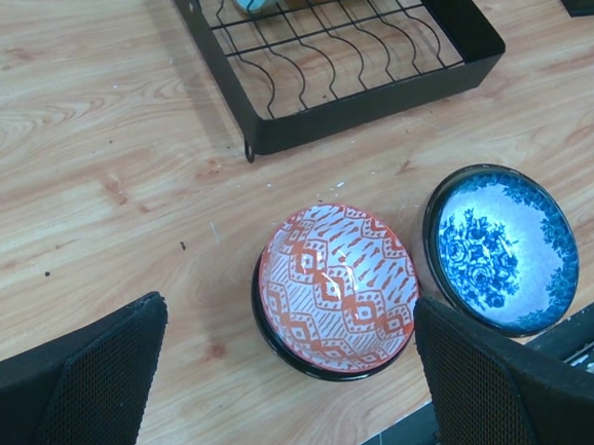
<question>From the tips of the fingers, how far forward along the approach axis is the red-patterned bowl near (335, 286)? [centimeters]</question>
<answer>Something like 11.9 cm.</answer>
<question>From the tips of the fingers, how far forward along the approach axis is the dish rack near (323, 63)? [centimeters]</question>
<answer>Something like 38.7 cm.</answer>
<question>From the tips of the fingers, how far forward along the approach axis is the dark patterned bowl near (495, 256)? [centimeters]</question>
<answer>Something like 14.9 cm.</answer>
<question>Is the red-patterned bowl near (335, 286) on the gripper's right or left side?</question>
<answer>Right!</answer>
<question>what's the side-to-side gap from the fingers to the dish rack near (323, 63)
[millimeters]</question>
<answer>It's 29 mm to the right.</answer>
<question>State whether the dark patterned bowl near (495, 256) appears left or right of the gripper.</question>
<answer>Should be right.</answer>
